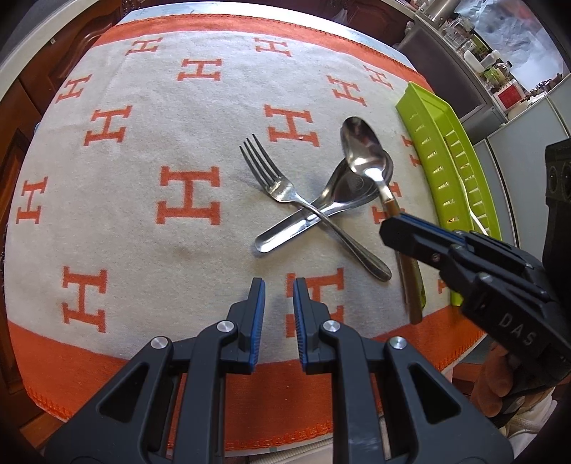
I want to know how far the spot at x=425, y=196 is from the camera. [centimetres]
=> 21.5 centimetres.
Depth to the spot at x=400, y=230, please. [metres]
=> 0.112 metres.
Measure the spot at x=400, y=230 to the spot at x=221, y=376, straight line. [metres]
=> Straight line: 0.114 metres.
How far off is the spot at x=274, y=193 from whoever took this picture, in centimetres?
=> Somewhere near 16.3 centimetres.
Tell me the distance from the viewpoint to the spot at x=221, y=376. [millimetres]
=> Somewhere near 61 millimetres.
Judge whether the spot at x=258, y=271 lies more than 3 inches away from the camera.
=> yes
